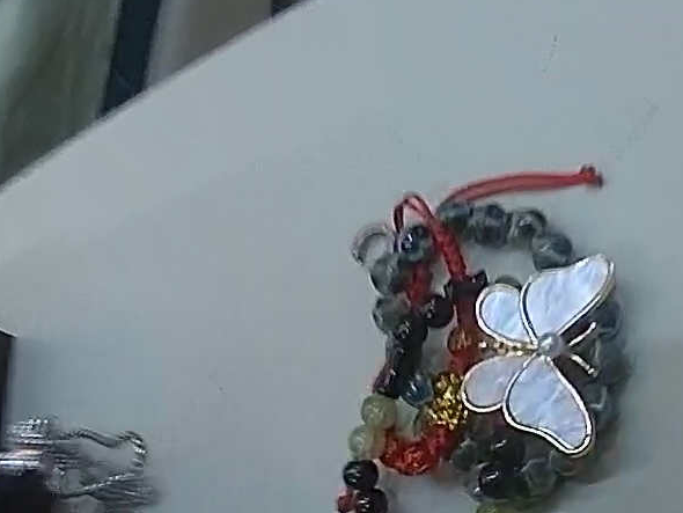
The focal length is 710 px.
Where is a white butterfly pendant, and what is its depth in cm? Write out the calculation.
Location: (536, 320)
Endpoints: (526, 431), (545, 270)
Span in pixels = √((545 − 526)² + (431 − 270)²) = 162 px
Physical span ≈ 3.5 cm
Depth = focal length × physical span ÷ span in pixels = 710 × 3.5 ÷ 162 = 15.3 cm
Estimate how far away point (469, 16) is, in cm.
19.6
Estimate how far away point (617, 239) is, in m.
0.156
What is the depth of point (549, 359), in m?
0.144
